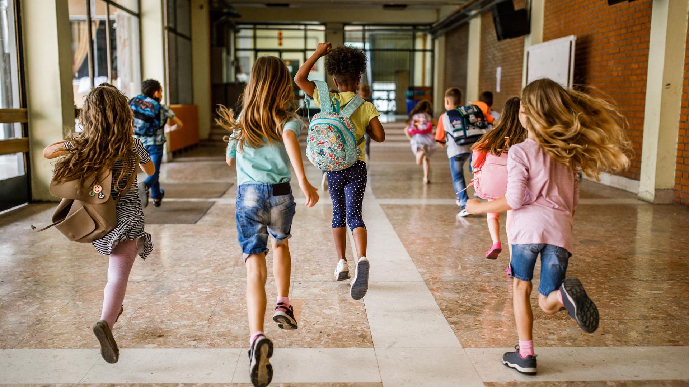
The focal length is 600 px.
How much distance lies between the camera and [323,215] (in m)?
6.71

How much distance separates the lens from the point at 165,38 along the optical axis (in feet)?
42.9

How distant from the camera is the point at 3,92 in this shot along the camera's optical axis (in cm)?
702

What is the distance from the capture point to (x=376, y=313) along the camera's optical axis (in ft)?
11.7

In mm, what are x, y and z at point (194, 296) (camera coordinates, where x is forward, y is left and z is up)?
(3871, 966, -664)

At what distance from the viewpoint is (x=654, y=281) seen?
4.23 metres

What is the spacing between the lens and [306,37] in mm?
23453

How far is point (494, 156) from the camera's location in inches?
162

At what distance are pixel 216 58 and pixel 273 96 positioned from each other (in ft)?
52.8

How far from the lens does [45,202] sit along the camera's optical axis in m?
7.37

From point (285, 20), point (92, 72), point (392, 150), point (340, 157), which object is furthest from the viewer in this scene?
point (285, 20)

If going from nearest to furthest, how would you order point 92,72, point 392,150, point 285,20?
point 92,72, point 392,150, point 285,20

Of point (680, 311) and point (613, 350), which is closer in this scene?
point (613, 350)

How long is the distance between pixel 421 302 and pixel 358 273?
1.85ft

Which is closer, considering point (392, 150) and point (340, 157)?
point (340, 157)

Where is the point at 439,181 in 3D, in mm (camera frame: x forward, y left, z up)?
(9602, -1514, 192)

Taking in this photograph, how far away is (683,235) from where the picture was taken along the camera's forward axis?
18.7ft

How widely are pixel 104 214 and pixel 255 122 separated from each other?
2.78ft

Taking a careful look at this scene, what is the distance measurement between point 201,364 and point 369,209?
171 inches

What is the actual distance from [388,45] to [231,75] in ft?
21.1

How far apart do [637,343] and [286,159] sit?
2040mm

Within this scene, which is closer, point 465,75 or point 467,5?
point 467,5

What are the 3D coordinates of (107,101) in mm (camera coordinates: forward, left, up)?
(2953, 1161, 453)
